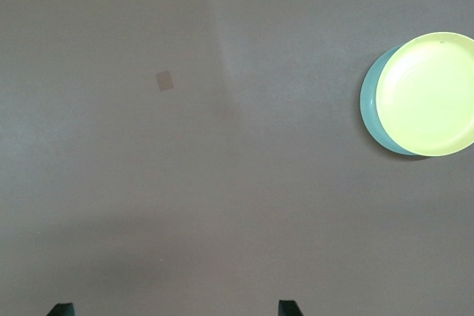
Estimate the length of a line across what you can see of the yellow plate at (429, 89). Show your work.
Physical size ≈ 18.2 cm
Edge pixels: (428, 34), (428, 155)
Size in pixels = 155 - 34 = 121 px
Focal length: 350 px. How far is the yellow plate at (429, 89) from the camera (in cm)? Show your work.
Depth = focal length * physical size / size in pixels = 350 * 18.2 / 121 = 52.6 cm
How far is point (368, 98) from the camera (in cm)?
53.7
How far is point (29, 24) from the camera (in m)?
0.565
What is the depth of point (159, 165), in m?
0.580
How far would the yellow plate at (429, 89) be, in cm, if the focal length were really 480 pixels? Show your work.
Depth = focal length * physical size / size in pixels = 480 * 18.2 / 121 = 72.2 cm
